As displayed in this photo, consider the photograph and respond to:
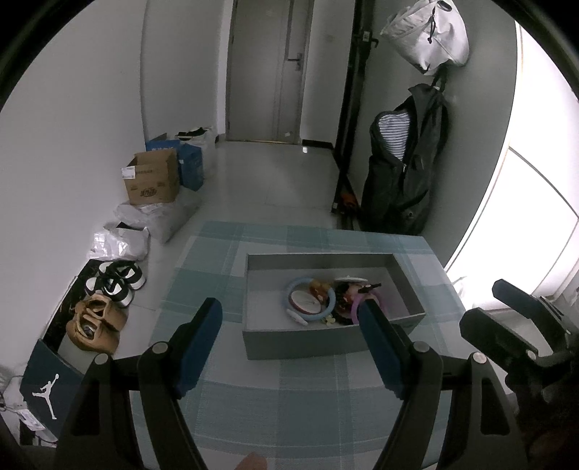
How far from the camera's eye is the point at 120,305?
61.9 cm

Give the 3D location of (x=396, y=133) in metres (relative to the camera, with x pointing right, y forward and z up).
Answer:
(0.259, 0.444, 0.274)

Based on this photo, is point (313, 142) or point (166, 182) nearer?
point (166, 182)

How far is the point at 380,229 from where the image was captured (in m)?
0.597

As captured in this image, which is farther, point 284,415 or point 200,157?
point 200,157

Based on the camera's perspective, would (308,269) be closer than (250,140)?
Yes

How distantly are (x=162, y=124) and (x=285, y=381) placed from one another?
1.585 metres

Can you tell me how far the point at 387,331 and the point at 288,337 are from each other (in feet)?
0.365

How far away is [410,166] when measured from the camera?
46.9 cm

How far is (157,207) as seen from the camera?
93.3cm

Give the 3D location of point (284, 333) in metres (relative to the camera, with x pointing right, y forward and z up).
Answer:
(-0.004, 0.173, -0.072)

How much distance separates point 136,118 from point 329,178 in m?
1.415

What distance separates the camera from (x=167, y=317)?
226 millimetres

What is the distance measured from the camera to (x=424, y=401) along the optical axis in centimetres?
4.5

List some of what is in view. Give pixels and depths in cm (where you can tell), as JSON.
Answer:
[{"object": "carton", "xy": [154, 179], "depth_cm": 88.0}, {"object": "pale blue ring", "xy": [311, 299]}, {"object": "desk", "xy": [290, 409], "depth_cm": 16.7}, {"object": "dark coat", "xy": [405, 163], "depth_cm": 48.0}, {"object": "box", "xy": [300, 345], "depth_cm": 19.0}]

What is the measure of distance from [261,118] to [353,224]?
1.760 metres

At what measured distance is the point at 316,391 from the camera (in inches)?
7.22

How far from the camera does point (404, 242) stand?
38.9cm
